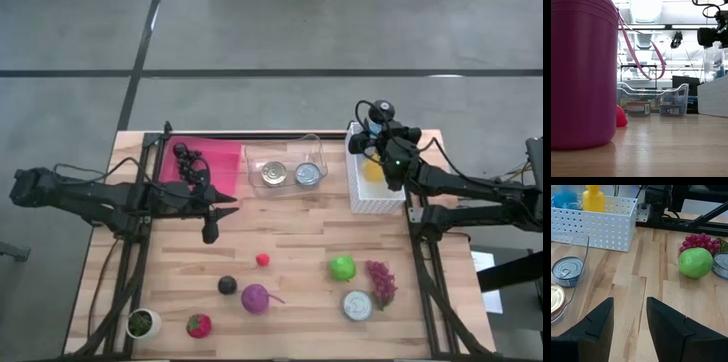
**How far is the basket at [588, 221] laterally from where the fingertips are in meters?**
Left: 0.094 m

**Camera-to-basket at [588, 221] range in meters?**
About 0.471 m

